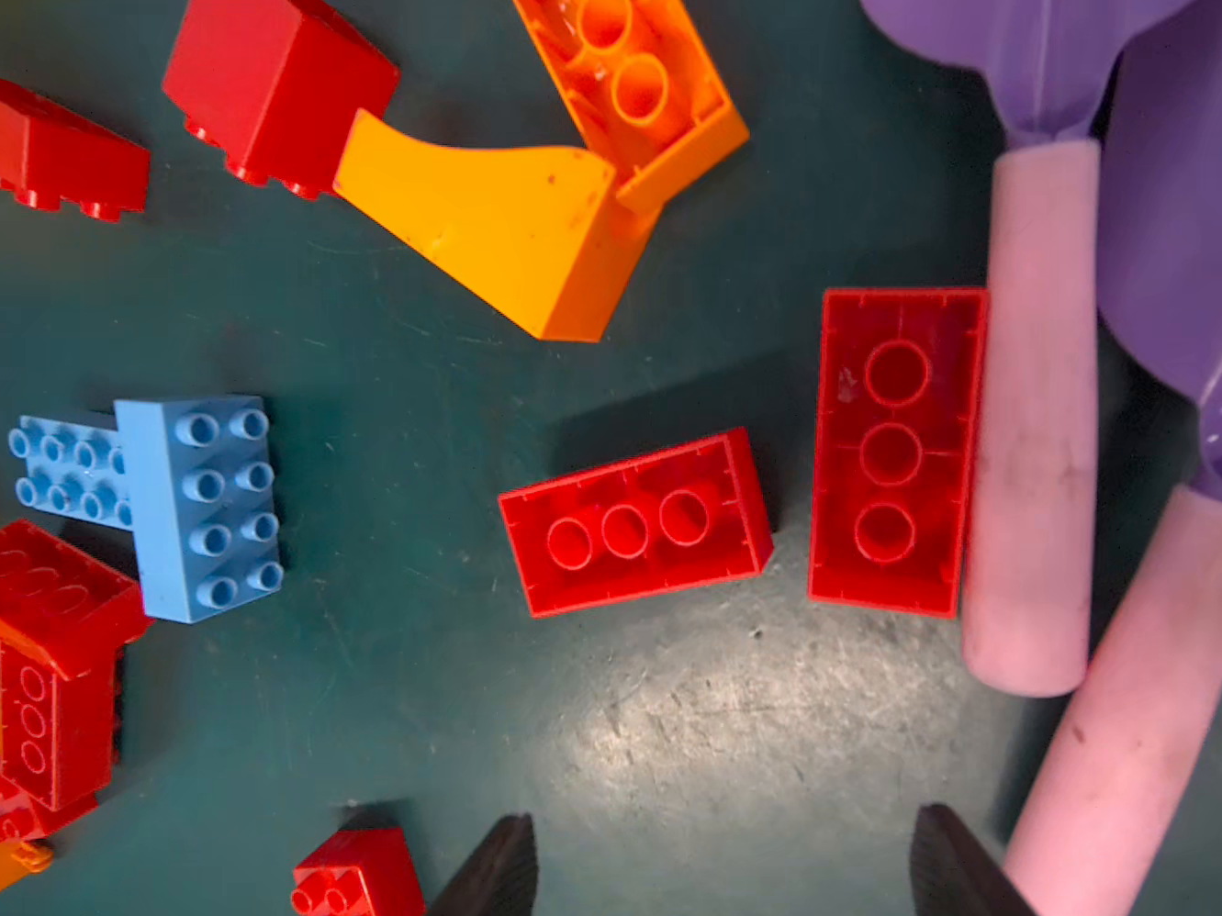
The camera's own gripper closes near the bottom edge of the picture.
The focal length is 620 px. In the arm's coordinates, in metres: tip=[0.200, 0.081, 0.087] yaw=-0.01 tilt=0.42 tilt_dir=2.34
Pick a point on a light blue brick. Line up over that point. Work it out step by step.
Light blue brick: at (75, 473)
Where the gripper would land: (778, 642)
Offset right in the picture ≈ -0.237 m
Offset up in the picture ≈ 0.037 m
Picture right, in the arm's axes = (cos(yaw), sin(yaw)) = (cos(-0.01), sin(-0.01)) = (1.000, -0.010)
Picture up, in the arm's axes = (-sin(yaw), cos(yaw)) = (0.010, 1.000)
Move = offset right × picture right + offset up × picture up = -0.237 × (1.000, -0.010) + 0.037 × (0.010, 1.000) = (-0.237, 0.039) m
Goal = tip + move = (0.200, 0.081) + (-0.237, 0.039) = (-0.037, 0.120) m
Distance to move = √((-0.237)² + 0.039²) = 0.240 m
Lined up before moving (within 0.02 m)? 0.240 ≥ 0.02, so no
